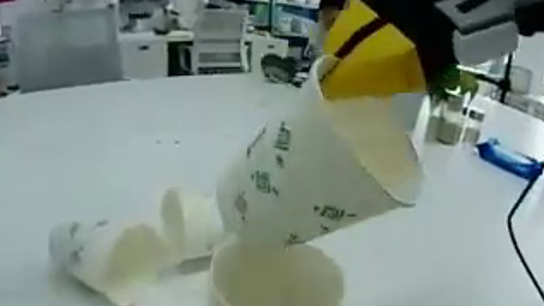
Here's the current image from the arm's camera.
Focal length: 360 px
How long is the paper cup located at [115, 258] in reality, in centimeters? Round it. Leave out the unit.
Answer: 9
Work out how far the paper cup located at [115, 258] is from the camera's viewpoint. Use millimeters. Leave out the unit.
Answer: 280
